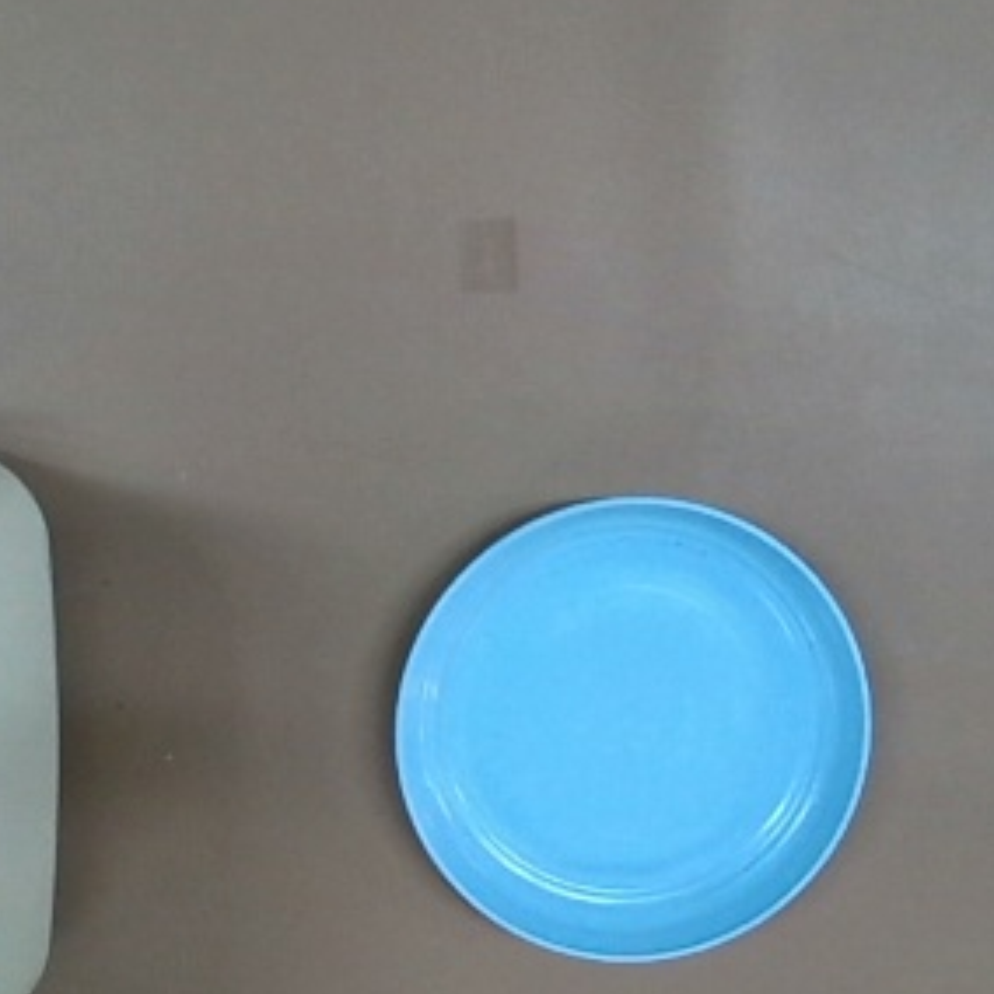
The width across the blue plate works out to 19.8 cm.
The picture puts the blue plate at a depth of 58.0 cm.
